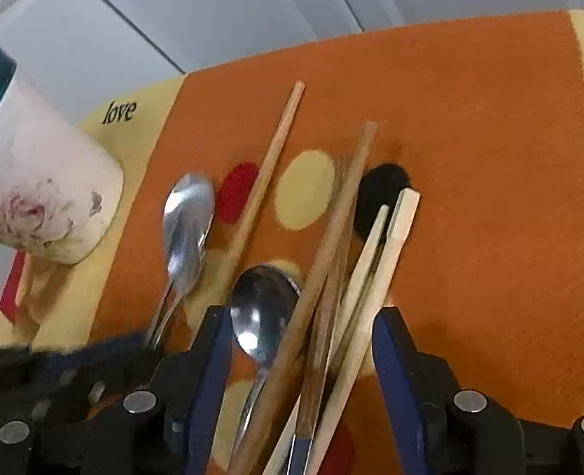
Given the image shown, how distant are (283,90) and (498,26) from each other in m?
0.125

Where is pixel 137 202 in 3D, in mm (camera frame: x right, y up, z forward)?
(-102, 22, 271)

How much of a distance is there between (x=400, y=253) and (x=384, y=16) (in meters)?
0.580

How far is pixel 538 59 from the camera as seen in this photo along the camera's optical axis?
161 millimetres

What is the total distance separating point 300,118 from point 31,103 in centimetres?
16.3

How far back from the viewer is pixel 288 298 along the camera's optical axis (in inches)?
6.39

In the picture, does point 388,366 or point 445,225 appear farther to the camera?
point 445,225

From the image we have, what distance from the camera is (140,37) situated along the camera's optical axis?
0.811 m

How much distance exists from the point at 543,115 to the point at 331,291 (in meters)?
0.114

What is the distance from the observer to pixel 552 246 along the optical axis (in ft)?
0.436

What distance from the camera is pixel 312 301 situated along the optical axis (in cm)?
15.9

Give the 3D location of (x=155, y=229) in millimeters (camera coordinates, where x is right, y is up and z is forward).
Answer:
(-82, 4, 249)

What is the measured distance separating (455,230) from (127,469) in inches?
5.36

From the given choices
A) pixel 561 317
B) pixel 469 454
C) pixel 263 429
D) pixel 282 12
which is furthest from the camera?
pixel 282 12

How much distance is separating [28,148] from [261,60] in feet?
0.517

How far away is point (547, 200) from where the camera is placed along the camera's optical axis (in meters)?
0.139

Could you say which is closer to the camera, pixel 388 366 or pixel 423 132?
pixel 388 366

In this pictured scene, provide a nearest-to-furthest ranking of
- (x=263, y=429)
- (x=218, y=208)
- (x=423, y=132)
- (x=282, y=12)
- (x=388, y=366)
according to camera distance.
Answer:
(x=388, y=366), (x=263, y=429), (x=423, y=132), (x=218, y=208), (x=282, y=12)

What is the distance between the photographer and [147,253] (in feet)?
0.800

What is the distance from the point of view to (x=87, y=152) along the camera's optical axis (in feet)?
0.858

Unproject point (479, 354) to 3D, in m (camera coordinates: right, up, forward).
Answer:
(0.063, -0.040, 0.134)

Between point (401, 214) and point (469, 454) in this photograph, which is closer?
point (469, 454)

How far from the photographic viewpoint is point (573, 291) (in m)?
0.123
